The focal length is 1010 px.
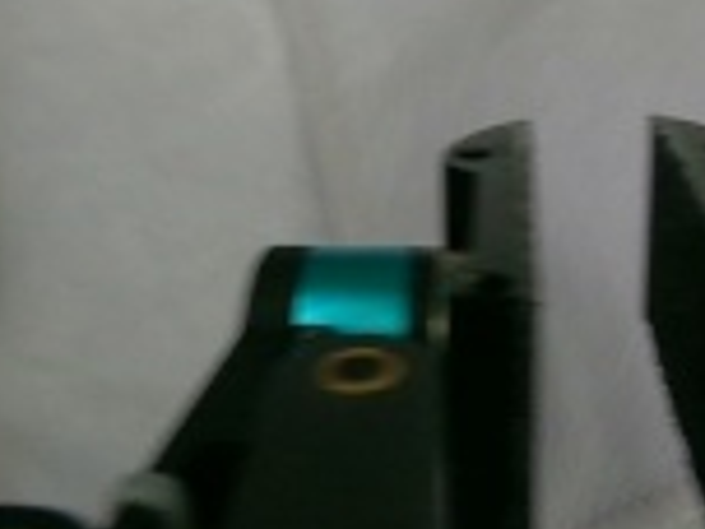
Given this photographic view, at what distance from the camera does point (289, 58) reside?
0.637 ft

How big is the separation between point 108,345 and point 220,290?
0.02 metres

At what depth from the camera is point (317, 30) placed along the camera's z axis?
0.20 meters

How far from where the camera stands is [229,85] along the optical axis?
194mm

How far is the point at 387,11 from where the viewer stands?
0.20m

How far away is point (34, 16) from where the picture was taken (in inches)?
8.19

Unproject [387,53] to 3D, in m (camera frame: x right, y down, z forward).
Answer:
(0.007, -0.041, 0.192)

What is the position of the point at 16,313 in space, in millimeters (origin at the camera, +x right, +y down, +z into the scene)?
(-56, 8, 180)

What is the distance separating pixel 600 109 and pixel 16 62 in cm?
11.3

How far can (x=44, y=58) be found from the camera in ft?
0.66

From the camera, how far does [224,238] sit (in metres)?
0.18

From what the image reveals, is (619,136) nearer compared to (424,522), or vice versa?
(424,522)

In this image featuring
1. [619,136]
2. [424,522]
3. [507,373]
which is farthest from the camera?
[619,136]

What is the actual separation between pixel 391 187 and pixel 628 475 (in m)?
0.06

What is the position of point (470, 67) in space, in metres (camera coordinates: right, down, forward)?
(0.023, -0.037, 0.187)

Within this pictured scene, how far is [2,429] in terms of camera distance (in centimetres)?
17.5

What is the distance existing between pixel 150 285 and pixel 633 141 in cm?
8.7

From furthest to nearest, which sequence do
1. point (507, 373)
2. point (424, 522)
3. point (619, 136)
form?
point (619, 136) → point (507, 373) → point (424, 522)

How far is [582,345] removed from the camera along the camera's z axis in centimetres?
16.2

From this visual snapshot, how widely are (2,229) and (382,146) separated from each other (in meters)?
0.07
